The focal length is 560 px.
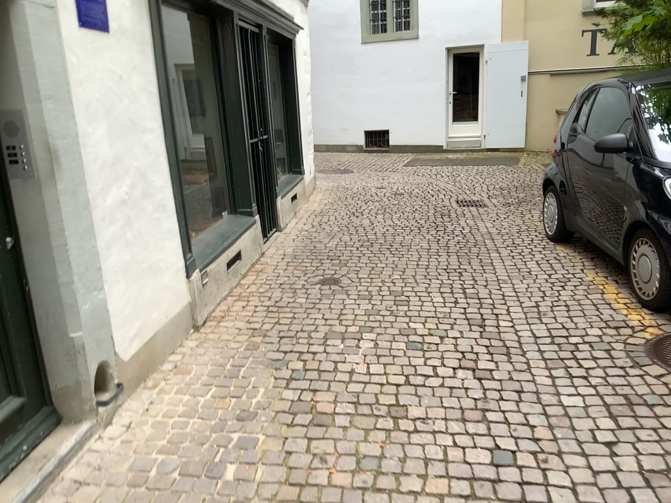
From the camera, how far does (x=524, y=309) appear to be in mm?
3934

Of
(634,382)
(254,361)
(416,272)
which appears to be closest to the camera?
(634,382)

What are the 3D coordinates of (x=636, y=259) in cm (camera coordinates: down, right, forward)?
(5, 212, 384)

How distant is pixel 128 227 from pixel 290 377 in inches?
46.7

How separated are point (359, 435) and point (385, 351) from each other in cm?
89

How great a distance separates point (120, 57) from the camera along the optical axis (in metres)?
2.87

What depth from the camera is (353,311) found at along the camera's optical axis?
4.02 metres

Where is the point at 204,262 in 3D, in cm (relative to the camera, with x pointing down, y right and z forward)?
(7, -90, 402)

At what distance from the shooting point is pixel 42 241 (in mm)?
2324

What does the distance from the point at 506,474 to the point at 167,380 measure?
1.83 meters

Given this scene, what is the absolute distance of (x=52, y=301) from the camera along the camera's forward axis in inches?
94.2

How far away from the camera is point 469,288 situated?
4.42 metres

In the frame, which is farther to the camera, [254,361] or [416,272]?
[416,272]

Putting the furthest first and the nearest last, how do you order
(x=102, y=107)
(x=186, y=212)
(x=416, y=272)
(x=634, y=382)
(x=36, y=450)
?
(x=416, y=272) > (x=186, y=212) > (x=634, y=382) > (x=102, y=107) > (x=36, y=450)

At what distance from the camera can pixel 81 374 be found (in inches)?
99.1

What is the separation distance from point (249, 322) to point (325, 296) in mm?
725

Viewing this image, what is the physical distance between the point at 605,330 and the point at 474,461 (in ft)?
5.49

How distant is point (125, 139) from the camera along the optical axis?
9.59 feet

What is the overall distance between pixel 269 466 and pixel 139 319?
1.12 m

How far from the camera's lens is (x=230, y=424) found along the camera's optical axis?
105 inches

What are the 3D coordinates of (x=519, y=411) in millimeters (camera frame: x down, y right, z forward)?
(770, 912, 2684)

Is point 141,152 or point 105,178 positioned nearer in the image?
point 105,178

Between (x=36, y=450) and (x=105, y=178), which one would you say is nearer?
(x=36, y=450)
